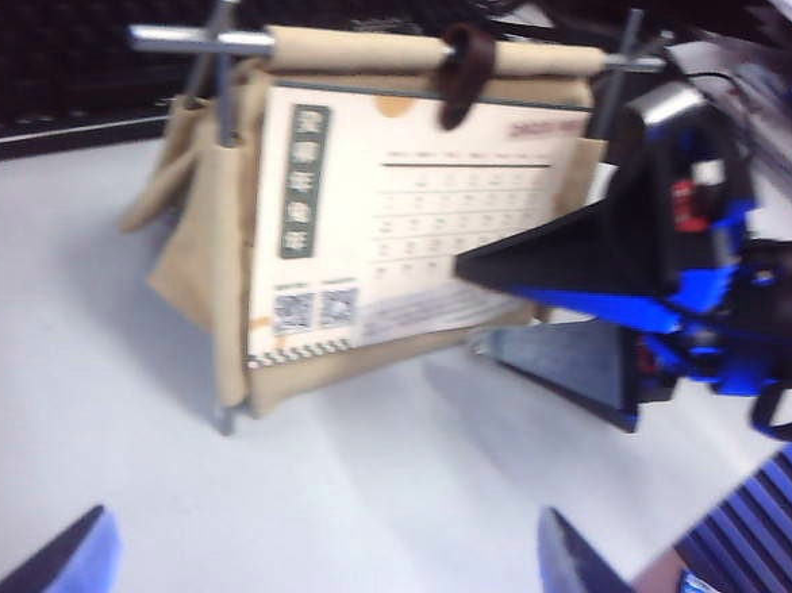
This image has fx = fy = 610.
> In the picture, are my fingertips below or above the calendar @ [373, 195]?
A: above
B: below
B
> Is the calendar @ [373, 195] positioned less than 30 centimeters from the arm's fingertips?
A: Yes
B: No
A
